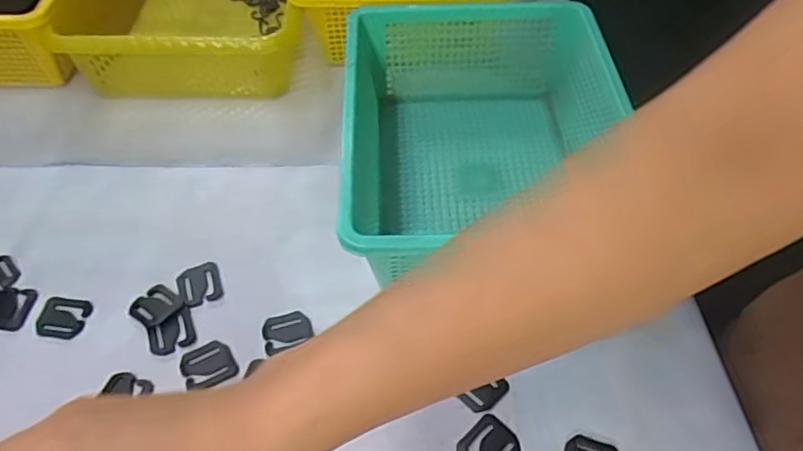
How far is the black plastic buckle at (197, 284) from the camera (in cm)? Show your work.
Edges: (178, 291), (221, 278)
True size ≈ 3.8 cm
Size in pixels = sqrt((221 - 178)^2 + (291 - 278)^2) = 45 px
Focal length ≈ 600 px
Depth = focal length * true size / size in pixels = 600 * 3.8 / 45 = 50.7 cm
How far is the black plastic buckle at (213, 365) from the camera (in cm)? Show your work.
Edges: (182, 375), (232, 353)
True size ≈ 4.2 cm
Size in pixels = sqrt((232 - 182)^2 + (375 - 353)^2) = 55 px
Depth = focal length * true size / size in pixels = 600 * 4.2 / 55 = 45.8 cm
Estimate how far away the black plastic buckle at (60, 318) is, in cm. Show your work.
Edges: (39, 314), (90, 314)
True size ≈ 4.2 cm
Size in pixels = 90 - 39 = 51 px
Depth = focal length * true size / size in pixels = 600 * 4.2 / 51 = 49.4 cm
